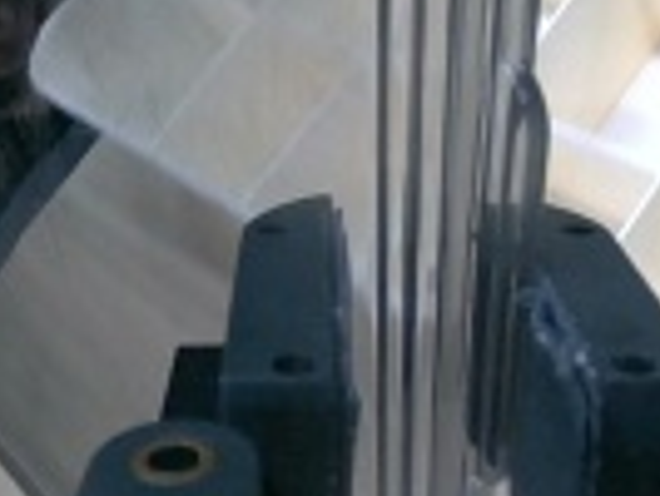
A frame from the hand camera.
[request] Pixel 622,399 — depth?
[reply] About 0.076 meters.
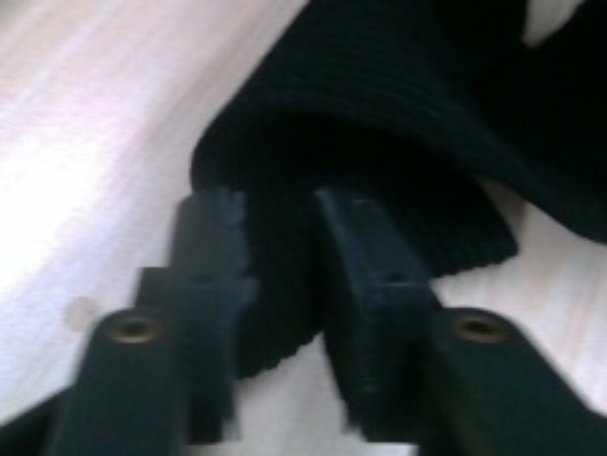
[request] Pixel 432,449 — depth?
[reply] About 0.072 meters.
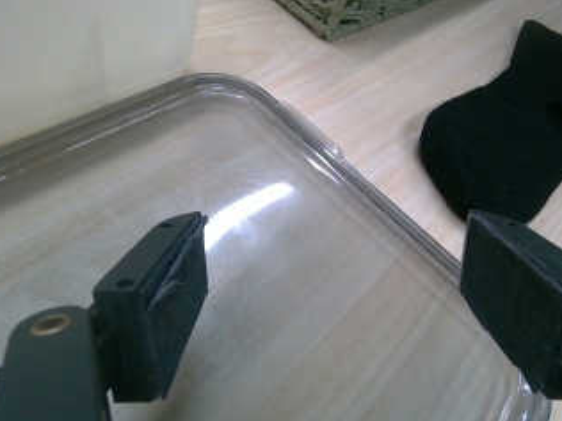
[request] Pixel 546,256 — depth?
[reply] About 0.072 meters.
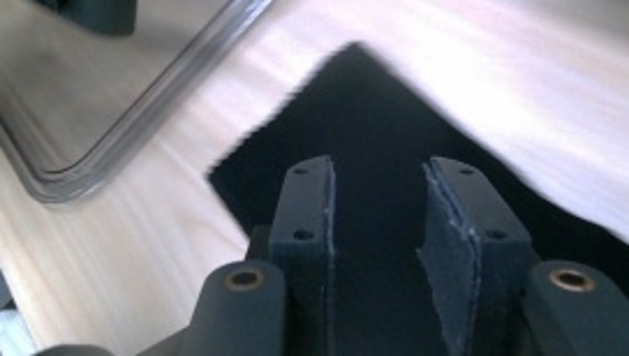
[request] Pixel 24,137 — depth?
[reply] About 0.241 meters.
